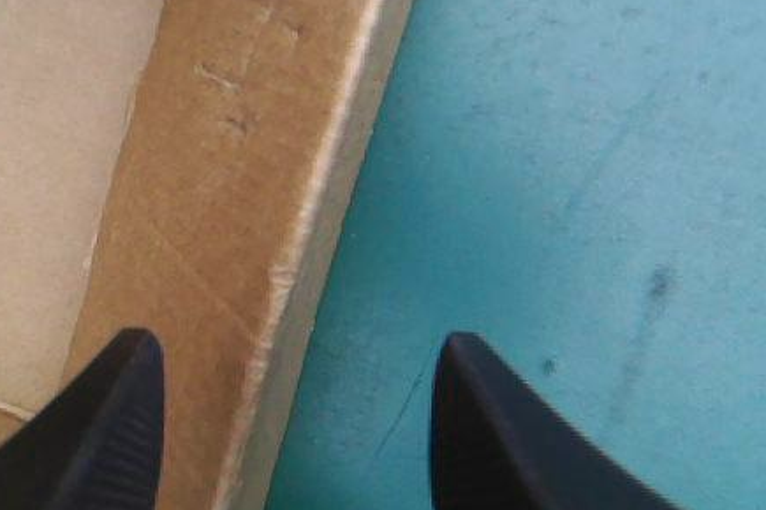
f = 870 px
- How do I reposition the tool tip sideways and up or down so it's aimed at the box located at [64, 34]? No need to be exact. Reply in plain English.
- Move 71 mm to the left and 16 mm up.
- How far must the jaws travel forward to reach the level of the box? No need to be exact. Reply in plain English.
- About 163 mm.
